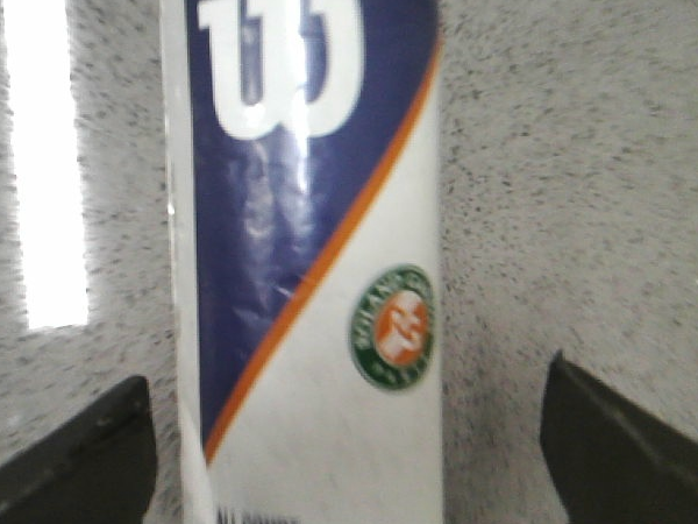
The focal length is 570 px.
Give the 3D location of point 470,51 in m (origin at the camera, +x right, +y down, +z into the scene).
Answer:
(0.045, -0.078, 0.213)

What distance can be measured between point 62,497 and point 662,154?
9.68 inches

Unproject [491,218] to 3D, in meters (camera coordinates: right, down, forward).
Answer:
(0.054, -0.017, 0.220)

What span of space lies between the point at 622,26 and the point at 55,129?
0.213m

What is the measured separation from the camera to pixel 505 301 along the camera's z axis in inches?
8.79

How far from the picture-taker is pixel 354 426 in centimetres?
8.8

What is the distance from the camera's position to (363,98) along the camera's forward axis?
8.3 centimetres

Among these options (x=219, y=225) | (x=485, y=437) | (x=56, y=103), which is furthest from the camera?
(x=485, y=437)

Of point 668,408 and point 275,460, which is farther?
point 668,408

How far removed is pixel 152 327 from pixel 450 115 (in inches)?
5.10

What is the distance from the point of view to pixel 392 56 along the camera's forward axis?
0.084 m

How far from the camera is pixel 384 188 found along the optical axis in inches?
3.37

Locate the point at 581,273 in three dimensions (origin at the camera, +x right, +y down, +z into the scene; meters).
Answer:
(0.093, 0.004, 0.232)

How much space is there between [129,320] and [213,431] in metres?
0.108

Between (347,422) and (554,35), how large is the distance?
192mm

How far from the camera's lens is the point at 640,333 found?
9.53 inches

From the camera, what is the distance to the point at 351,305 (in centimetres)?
8.6

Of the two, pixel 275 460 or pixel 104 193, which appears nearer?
pixel 275 460

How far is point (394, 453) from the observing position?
0.296ft

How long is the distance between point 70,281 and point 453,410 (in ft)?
0.467

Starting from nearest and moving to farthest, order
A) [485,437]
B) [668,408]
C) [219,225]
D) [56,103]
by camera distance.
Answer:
[219,225] → [56,103] → [485,437] → [668,408]

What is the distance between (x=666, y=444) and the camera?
83 mm

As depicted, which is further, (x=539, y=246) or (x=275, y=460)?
(x=539, y=246)
